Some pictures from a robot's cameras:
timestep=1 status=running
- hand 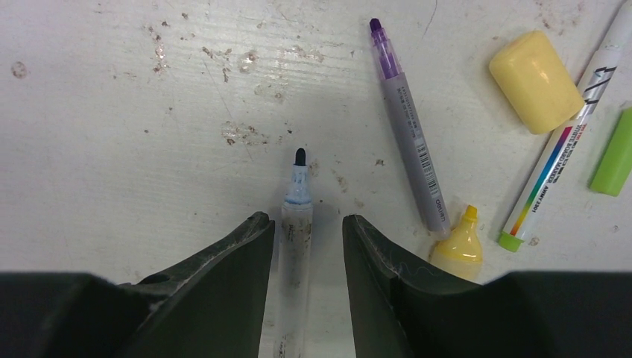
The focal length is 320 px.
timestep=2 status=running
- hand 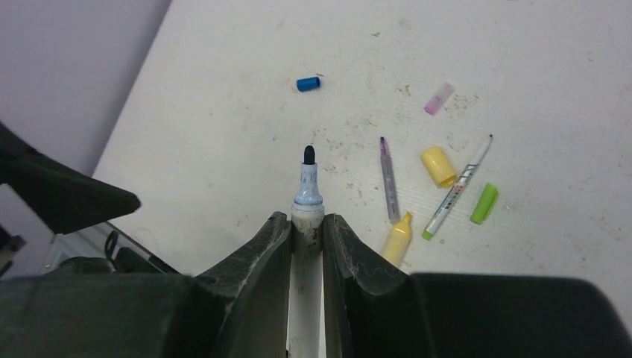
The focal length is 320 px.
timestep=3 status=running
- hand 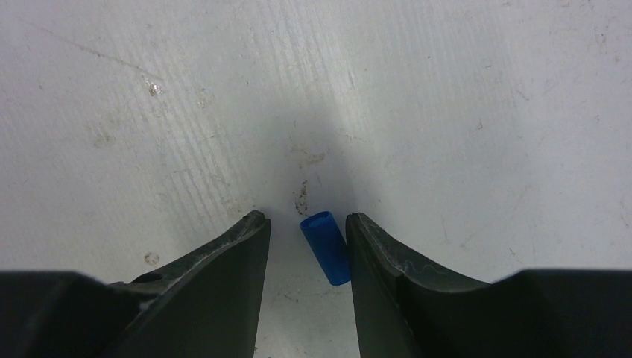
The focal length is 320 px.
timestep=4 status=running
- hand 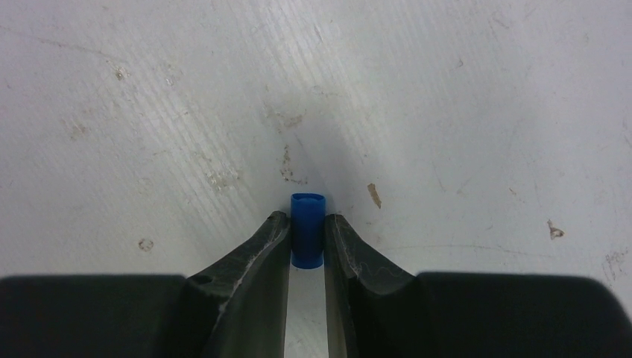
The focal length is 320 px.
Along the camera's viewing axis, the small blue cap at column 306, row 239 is 0.138 m out.
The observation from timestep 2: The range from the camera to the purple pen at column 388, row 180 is 0.377 m.
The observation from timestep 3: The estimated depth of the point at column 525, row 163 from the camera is 0.153 m.
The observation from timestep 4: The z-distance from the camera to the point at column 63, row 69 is 0.136 m.
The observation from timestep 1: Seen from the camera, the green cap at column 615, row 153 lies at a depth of 0.153 m.
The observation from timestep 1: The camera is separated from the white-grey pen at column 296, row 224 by 0.154 m.
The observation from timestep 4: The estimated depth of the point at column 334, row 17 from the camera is 0.136 m.
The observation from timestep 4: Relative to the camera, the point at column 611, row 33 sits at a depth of 0.141 m.
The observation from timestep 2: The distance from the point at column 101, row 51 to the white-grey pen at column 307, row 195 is 0.639 m.
